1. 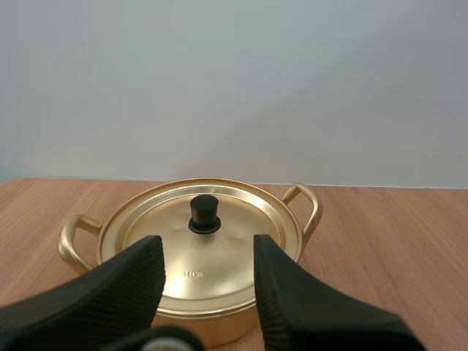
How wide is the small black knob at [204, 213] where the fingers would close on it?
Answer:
2.1 cm
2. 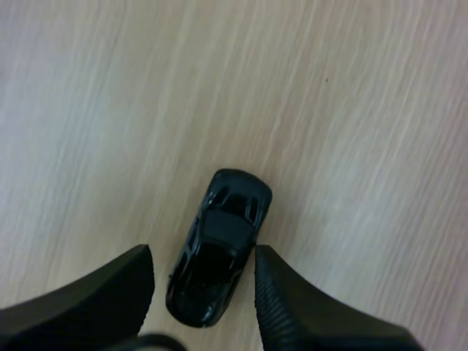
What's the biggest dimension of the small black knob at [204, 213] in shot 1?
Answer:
3.2 cm
